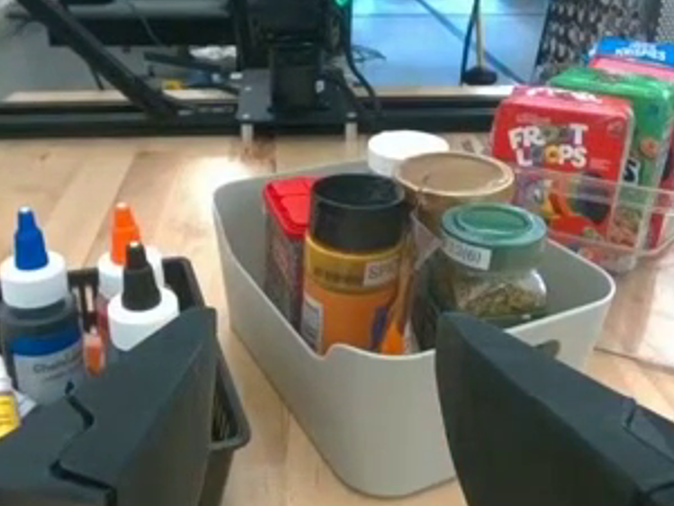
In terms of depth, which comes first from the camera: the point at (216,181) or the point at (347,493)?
The point at (347,493) sits closer.
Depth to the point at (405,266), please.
Looks like 332 mm.
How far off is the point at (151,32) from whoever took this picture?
Roughly 1087 mm from the viewpoint.
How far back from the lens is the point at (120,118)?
740 mm, roughly.
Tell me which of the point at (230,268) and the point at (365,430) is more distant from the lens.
The point at (230,268).
